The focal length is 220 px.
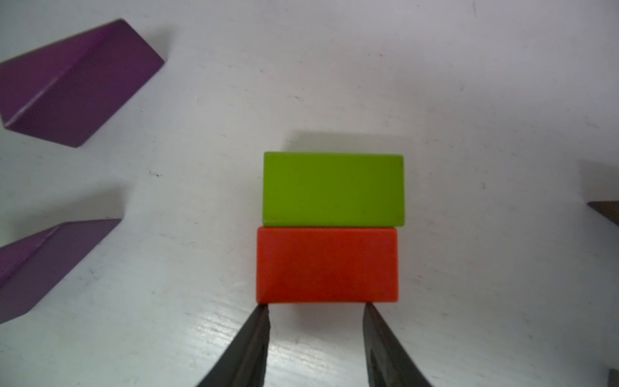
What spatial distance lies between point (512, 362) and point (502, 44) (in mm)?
174

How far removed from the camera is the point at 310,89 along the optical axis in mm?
123

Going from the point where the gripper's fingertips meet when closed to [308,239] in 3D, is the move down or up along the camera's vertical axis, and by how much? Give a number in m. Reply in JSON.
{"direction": "up", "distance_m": 0.033}

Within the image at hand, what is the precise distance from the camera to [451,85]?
0.424 feet

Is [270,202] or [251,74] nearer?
[270,202]

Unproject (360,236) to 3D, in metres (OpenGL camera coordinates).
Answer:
(0.021, -0.017, -0.089)

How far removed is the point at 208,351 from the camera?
0.113m

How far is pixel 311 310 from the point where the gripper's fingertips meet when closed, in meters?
0.024

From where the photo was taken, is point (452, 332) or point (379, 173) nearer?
point (379, 173)

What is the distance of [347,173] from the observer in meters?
0.092

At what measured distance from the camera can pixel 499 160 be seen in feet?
0.419

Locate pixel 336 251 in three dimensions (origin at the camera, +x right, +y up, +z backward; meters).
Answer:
(0.011, -0.023, -0.089)

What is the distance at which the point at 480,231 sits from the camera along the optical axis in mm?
125

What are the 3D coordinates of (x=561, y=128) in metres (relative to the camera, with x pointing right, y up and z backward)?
(0.153, 0.036, -0.131)

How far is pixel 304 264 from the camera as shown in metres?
0.088

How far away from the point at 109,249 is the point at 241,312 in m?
0.075

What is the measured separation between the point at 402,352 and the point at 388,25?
153 mm

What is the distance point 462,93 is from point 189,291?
0.611ft

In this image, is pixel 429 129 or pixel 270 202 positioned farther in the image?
pixel 429 129

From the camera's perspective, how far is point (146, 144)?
116 mm

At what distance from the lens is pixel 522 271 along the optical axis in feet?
0.409

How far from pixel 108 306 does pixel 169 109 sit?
0.330ft

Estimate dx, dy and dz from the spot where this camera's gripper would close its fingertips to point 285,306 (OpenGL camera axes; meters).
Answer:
(-0.014, -0.007, -0.022)

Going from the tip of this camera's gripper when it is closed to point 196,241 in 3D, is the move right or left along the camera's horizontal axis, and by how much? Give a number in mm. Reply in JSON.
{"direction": "left", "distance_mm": 61}

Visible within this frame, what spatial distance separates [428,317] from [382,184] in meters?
0.081
